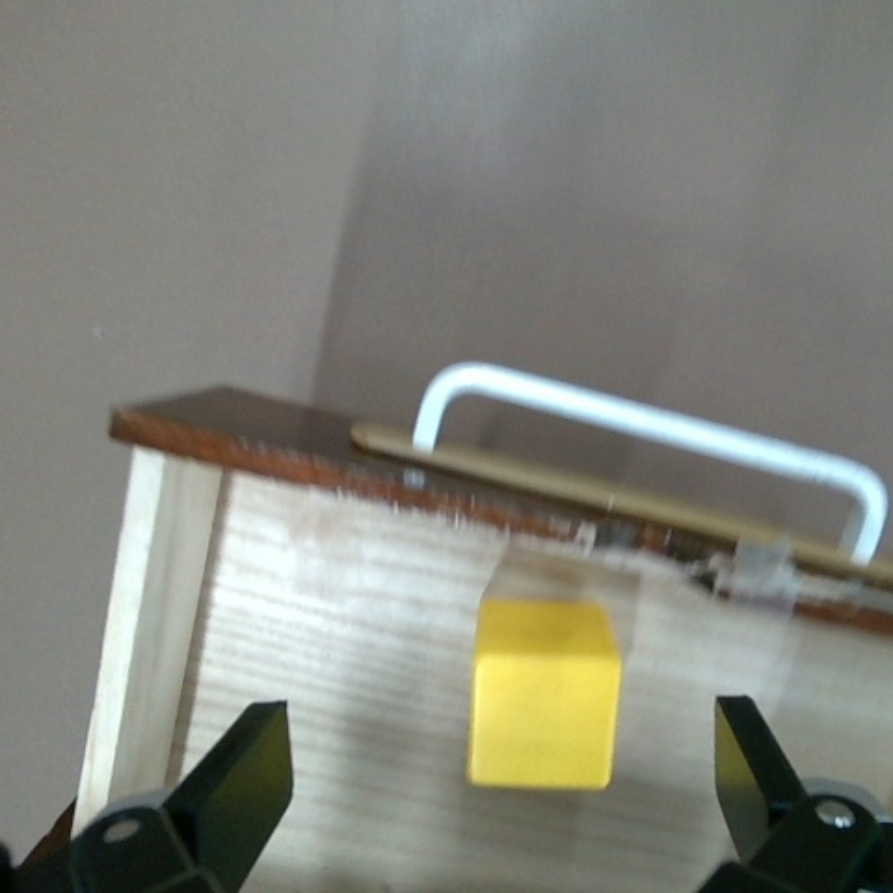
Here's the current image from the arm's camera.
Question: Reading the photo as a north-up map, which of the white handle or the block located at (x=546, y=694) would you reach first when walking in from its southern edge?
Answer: the block

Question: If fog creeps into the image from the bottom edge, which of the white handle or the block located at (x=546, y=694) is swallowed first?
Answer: the block

